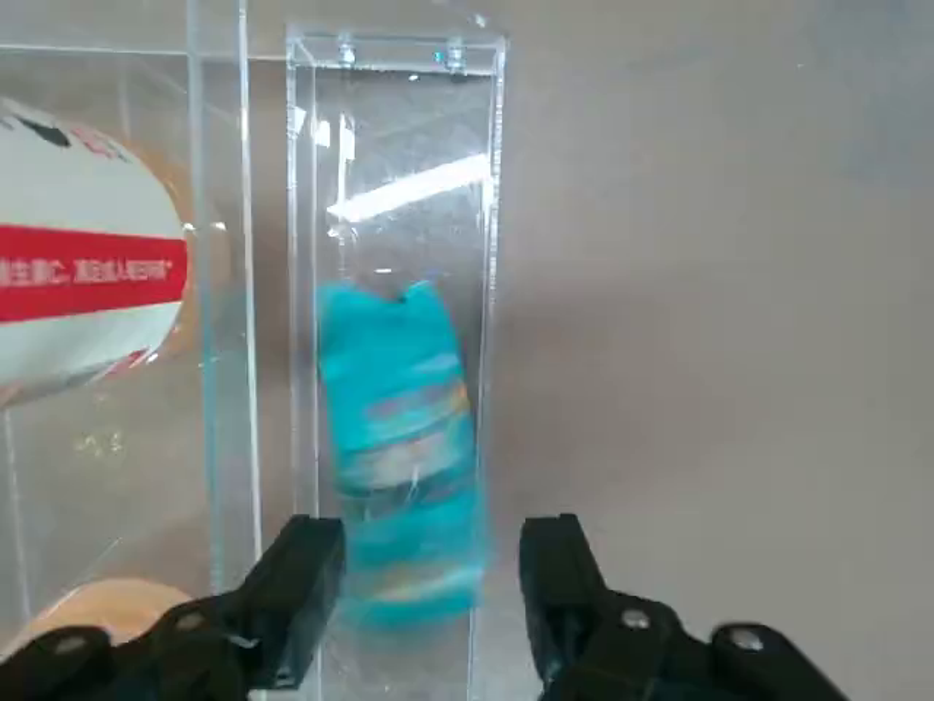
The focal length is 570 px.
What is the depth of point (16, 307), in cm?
8.6
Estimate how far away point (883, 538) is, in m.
0.264
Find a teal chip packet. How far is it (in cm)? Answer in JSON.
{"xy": [400, 416], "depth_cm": 19.0}
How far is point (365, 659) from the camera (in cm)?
26.4
